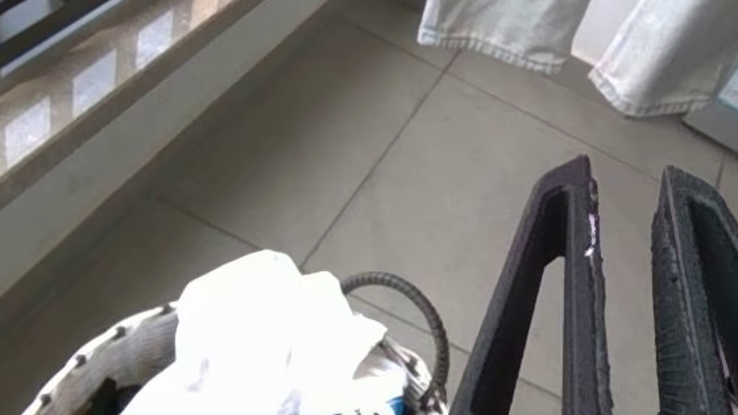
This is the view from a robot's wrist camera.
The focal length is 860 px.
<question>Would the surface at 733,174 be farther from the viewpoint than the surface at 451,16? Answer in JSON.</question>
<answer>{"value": true}</answer>
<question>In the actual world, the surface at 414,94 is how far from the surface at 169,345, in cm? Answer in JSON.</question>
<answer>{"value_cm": 90}</answer>
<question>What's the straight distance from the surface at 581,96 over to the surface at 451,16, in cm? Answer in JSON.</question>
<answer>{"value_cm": 75}</answer>
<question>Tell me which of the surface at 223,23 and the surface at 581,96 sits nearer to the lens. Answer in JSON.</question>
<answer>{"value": "surface at 223,23"}</answer>
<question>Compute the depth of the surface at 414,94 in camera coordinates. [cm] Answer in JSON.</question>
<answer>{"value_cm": 159}</answer>
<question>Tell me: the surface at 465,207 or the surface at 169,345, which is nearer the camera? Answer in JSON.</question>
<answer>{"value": "surface at 169,345"}</answer>
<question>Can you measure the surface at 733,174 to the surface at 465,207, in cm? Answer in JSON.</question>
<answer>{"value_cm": 63}</answer>
